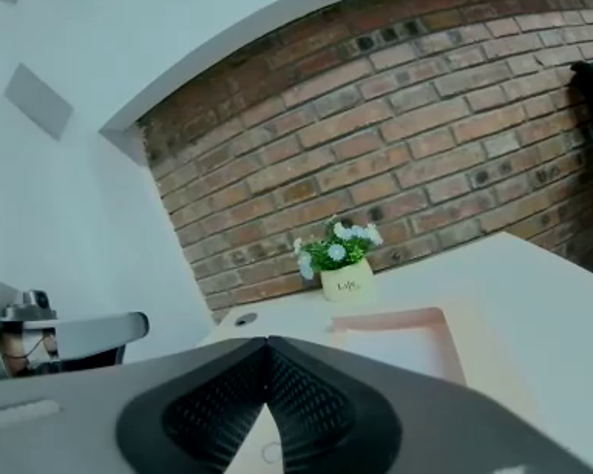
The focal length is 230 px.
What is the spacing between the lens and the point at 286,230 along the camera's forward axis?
2.030ft

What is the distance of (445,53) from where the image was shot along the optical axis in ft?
1.429

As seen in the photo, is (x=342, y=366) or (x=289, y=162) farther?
(x=289, y=162)

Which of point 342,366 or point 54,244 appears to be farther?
point 54,244

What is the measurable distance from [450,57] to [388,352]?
66.1 centimetres

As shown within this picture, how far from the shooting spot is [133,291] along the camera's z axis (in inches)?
20.67

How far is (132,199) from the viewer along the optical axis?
1.893 feet

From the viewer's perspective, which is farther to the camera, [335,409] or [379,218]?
[379,218]

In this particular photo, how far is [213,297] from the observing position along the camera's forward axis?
716 millimetres

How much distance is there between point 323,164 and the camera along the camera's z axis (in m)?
0.561

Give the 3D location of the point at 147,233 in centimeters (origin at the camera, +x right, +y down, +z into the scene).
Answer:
(-43.5, -0.5, 60.2)

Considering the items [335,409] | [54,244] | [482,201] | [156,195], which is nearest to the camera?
[335,409]

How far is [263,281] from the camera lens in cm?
66.7

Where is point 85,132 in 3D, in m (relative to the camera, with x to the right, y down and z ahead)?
(-0.593, -0.296, 0.469)

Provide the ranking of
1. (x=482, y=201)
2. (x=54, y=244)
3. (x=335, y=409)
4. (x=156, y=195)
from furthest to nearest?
(x=156, y=195), (x=482, y=201), (x=54, y=244), (x=335, y=409)

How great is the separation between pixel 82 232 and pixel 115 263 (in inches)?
4.54

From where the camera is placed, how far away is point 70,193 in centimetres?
42.4

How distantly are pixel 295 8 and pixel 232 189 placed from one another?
0.481 meters

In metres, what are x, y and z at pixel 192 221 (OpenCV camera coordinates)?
(-0.317, -0.045, 0.665)

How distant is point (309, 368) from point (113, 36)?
2.800 ft

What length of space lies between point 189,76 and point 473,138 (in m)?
0.735

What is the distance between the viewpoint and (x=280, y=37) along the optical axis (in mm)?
489

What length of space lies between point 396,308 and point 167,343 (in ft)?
1.944
